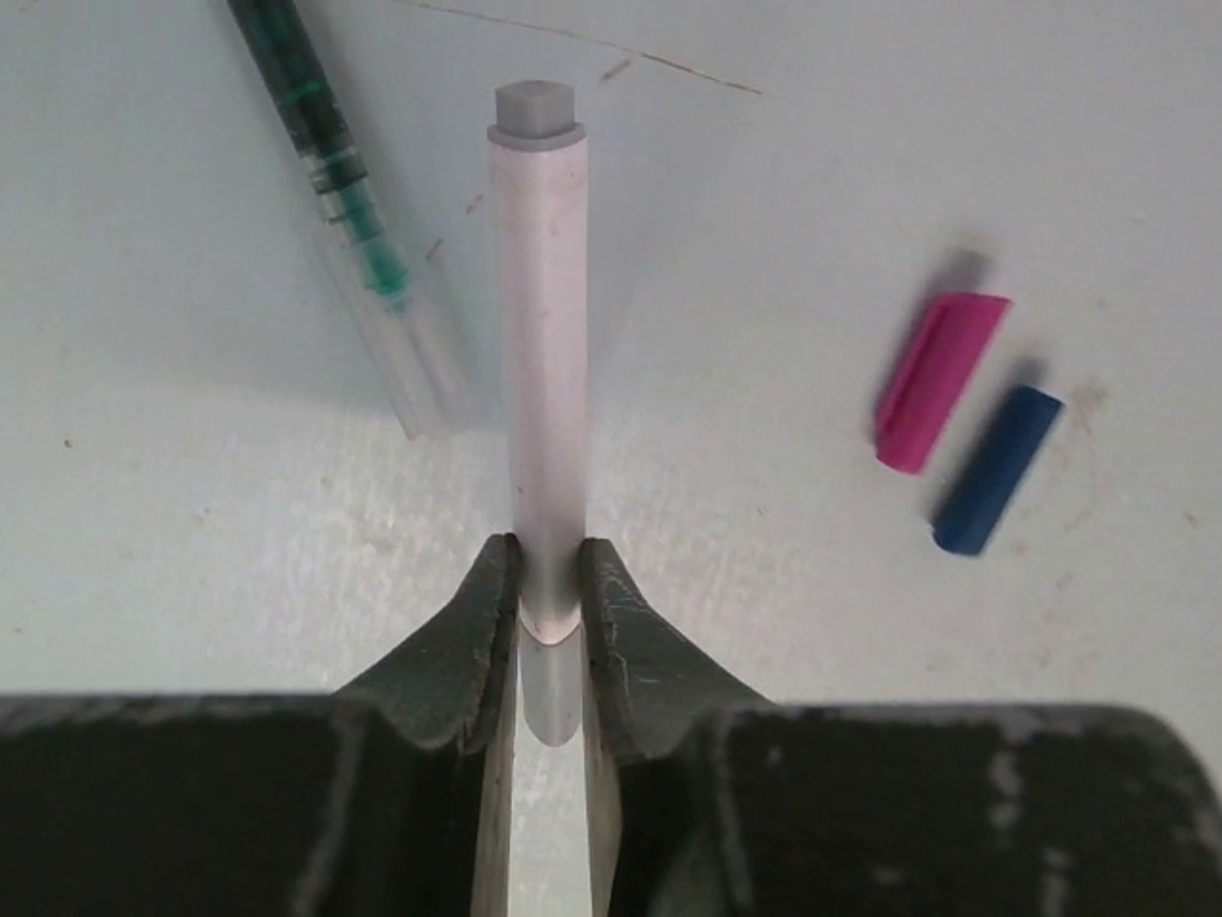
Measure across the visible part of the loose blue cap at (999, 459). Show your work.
True span ≈ 4.2 cm
Edge pixels: (948, 551), (1038, 390)
Apparent span = √((1038 − 948)² + (551 − 390)²) = 184 px
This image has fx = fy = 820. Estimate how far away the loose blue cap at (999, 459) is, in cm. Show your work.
Distance from the camera = focal length × true span / apparent span = 820 × 4.2 / 184 = 18.7 cm
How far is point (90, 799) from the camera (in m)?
0.032
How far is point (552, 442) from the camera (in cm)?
12.5
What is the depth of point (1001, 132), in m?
0.165
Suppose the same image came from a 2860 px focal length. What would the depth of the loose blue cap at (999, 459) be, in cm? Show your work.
Distance from the camera = focal length × true span / apparent span = 2860 × 4.2 / 184 = 65.3 cm
